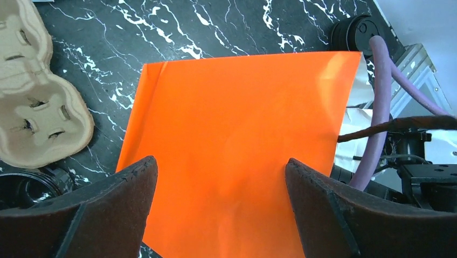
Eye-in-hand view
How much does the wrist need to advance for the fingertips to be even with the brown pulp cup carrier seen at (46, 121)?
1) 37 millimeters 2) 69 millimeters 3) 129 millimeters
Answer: 3
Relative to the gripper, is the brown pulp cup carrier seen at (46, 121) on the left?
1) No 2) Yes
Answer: 2
